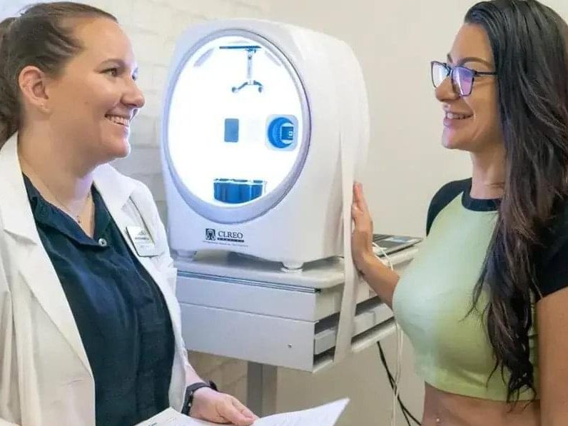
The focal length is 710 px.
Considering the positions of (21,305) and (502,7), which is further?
(502,7)

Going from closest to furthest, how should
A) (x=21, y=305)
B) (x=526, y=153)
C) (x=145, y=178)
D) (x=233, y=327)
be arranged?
(x=21, y=305) → (x=526, y=153) → (x=233, y=327) → (x=145, y=178)

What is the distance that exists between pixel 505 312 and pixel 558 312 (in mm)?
84

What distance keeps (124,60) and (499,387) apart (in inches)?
34.9

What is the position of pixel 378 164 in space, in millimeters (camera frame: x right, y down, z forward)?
(322, -165, 2434)

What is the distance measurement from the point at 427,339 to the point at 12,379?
28.8 inches

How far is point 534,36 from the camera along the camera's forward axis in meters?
1.28

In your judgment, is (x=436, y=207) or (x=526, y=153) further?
(x=436, y=207)

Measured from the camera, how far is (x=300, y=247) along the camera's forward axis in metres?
1.54

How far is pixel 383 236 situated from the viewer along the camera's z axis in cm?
200

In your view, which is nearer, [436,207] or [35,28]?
[35,28]

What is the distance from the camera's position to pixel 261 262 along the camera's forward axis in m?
1.64

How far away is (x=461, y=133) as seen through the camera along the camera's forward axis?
4.51 ft

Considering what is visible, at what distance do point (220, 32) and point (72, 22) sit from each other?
0.44m

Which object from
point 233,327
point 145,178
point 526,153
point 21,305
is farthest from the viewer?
point 145,178

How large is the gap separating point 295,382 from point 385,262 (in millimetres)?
1112

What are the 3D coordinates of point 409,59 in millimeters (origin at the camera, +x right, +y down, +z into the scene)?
(413, -507, 2359)

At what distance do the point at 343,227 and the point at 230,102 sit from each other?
16.4 inches

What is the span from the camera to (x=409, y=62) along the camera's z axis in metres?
2.36

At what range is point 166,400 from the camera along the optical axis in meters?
1.35

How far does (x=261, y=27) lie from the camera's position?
60.4 inches

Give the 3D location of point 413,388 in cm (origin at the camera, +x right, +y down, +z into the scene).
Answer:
(44, 60, 244)

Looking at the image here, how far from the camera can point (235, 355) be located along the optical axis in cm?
157
